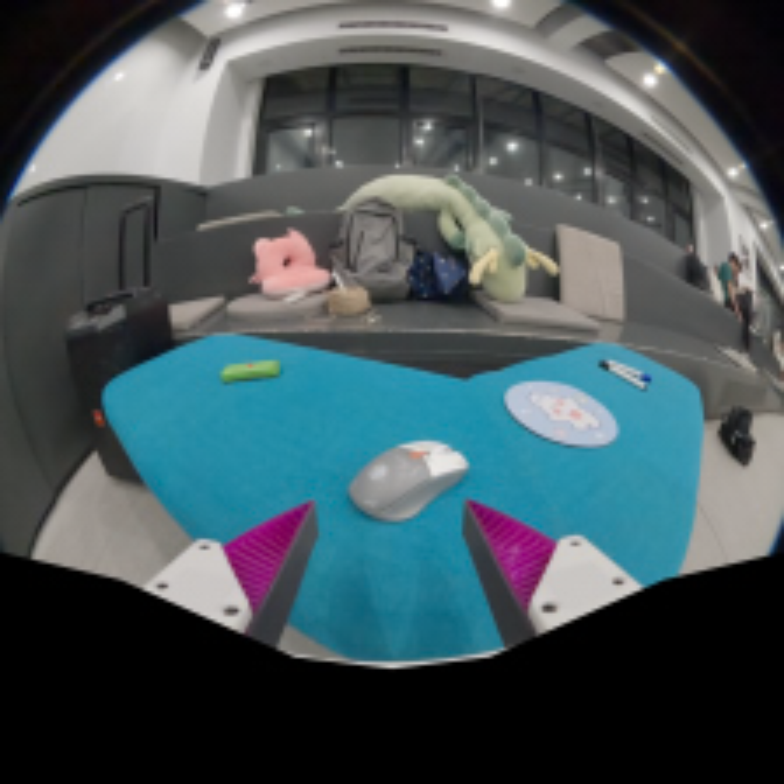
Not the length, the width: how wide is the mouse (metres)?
0.061
